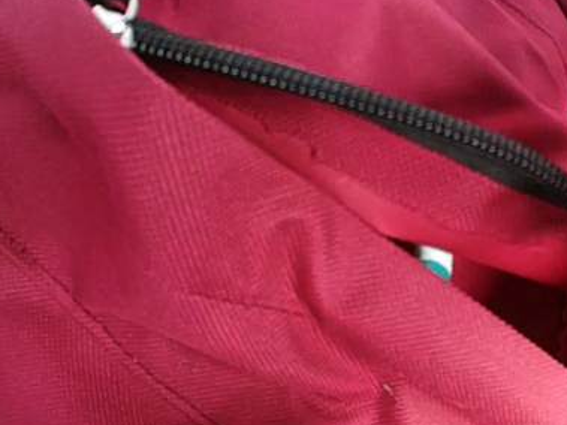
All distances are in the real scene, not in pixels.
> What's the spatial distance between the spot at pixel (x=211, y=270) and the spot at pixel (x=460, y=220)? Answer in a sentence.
The spot at pixel (x=211, y=270) and the spot at pixel (x=460, y=220) sit about 0.048 m from each other.
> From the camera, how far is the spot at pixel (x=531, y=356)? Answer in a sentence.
The spot at pixel (x=531, y=356) sits 0.091 m from the camera.
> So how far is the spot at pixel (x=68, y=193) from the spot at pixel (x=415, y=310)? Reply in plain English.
Straight-line distance, the spot at pixel (x=68, y=193) to the spot at pixel (x=415, y=310): 0.073 m.
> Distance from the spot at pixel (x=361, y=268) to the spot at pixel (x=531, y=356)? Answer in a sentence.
The distance separating the spot at pixel (x=531, y=356) and the spot at pixel (x=361, y=268) is roughly 0.041 m.
